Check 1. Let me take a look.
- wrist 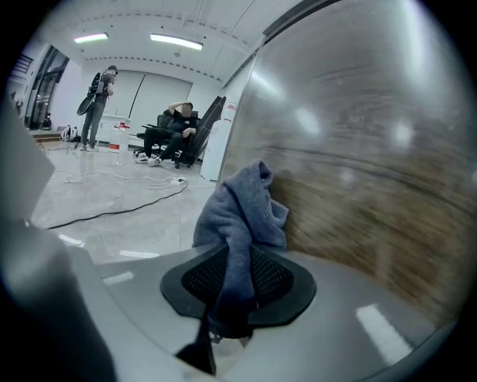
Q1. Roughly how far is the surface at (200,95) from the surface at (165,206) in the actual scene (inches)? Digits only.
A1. 138.8

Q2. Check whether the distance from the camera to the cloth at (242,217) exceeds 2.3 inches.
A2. yes

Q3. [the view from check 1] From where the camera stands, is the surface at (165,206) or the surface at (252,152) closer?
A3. surface at (252,152)

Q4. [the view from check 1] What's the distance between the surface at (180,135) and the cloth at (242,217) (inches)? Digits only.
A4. 68.7

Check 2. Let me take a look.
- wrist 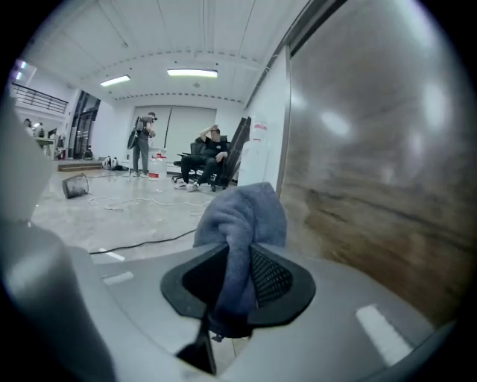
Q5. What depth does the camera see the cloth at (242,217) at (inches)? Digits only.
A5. 3.6

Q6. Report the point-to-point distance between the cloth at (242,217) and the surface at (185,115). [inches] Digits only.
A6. 163.7

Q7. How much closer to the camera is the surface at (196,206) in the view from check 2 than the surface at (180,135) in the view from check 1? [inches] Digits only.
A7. 13.3

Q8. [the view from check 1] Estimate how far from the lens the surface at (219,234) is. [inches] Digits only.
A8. 3.6

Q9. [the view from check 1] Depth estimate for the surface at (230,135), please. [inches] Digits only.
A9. 8.2

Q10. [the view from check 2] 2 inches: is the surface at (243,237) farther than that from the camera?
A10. yes

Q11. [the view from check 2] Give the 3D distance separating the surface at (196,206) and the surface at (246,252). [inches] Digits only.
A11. 41.3

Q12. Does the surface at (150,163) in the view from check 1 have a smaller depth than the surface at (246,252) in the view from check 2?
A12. no

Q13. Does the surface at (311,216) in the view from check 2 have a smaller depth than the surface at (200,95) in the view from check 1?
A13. yes

